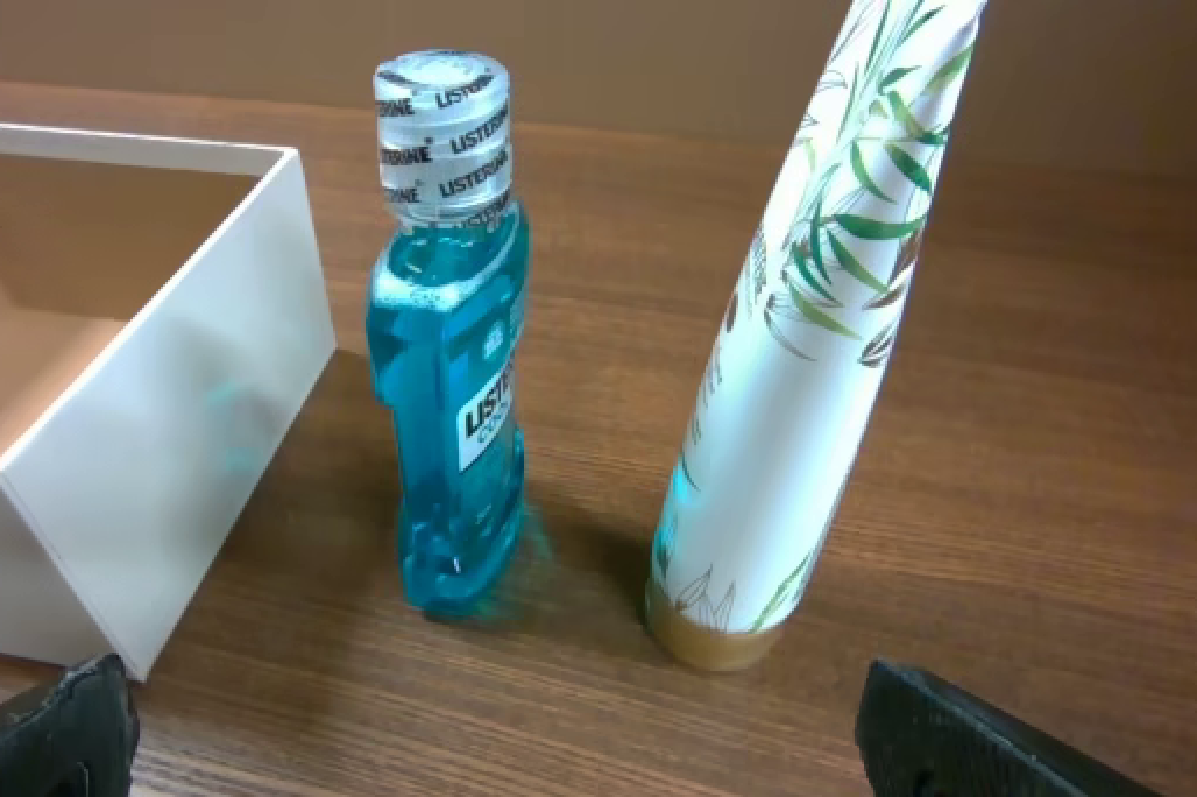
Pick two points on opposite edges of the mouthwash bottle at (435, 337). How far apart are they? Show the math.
Real size ~ 4.1 cm
Opposite edges: (369, 341), (520, 333)
Apparent size = sqrt((520 - 369)**2 + (341 - 333)**2) = 151 px
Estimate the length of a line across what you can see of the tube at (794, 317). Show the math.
Real size ~ 3.8 cm
Opposite edges: (732, 296), (890, 351)
Apparent size = sqrt((890 - 732)**2 + (351 - 296)**2) = 167 px
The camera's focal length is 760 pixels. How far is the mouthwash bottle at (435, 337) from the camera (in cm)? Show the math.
Depth = focal length * real size / apparent size = 760 * 4.1 / 151 = 20.6 cm
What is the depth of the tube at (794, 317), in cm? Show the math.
Depth = focal length * real size / apparent size = 760 * 3.8 / 167 = 17.3 cm
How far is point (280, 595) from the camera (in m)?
0.274
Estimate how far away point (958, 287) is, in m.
0.427
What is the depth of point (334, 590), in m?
0.276
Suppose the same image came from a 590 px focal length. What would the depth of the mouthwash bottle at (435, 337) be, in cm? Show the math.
Depth = focal length * real size / apparent size = 590 * 4.1 / 151 = 16.0 cm
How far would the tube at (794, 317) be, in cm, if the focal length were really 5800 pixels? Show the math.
Depth = focal length * real size / apparent size = 5800 * 3.8 / 167 = 132.0 cm
